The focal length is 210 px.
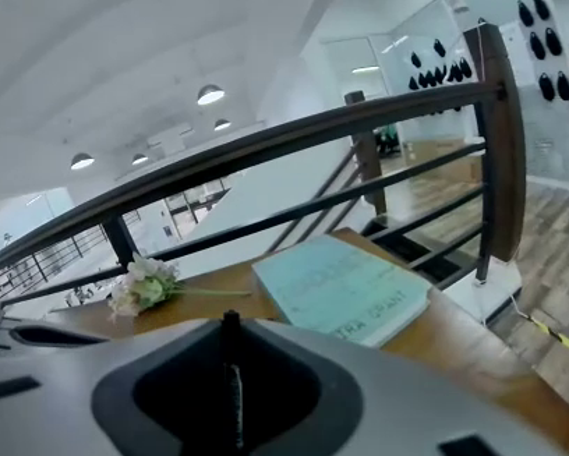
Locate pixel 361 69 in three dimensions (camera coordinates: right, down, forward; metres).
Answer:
(1.363, -2.470, 2.877)

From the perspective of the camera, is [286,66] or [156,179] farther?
[286,66]

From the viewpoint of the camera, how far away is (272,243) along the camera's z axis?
7.145ft

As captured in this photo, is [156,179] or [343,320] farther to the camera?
[156,179]

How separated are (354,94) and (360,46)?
1.962 m

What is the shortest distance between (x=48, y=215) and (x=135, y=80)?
3723 millimetres

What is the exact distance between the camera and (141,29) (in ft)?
6.208

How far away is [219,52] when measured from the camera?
3089mm

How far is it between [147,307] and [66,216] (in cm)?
41.8

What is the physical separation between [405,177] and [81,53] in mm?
4052

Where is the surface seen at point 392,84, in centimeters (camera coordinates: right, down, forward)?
(192.1, -230.9, 303.0)

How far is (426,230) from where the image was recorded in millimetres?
1812

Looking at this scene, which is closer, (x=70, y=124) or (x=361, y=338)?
(x=361, y=338)

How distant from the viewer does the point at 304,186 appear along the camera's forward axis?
2119mm

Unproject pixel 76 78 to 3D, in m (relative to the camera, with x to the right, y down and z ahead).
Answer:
(-3.157, -2.413, 1.791)

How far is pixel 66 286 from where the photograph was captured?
1.621 ft

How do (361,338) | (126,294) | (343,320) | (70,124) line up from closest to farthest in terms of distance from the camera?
1. (361,338)
2. (343,320)
3. (126,294)
4. (70,124)

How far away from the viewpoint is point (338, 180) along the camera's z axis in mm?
2182

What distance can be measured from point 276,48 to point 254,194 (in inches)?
92.93

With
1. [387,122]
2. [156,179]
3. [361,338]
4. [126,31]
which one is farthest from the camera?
[126,31]

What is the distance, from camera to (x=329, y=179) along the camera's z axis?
6.983 ft

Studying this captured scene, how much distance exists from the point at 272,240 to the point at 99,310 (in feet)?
5.934

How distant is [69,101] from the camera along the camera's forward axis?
2.030 meters
